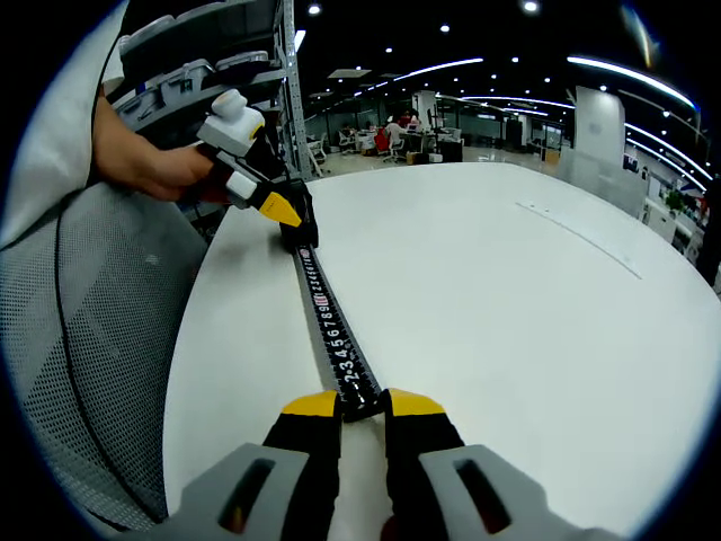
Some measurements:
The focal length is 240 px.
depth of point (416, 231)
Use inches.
12.3 in
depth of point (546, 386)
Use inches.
4.6 in
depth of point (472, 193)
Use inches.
17.8 in
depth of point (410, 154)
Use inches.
162.2 in
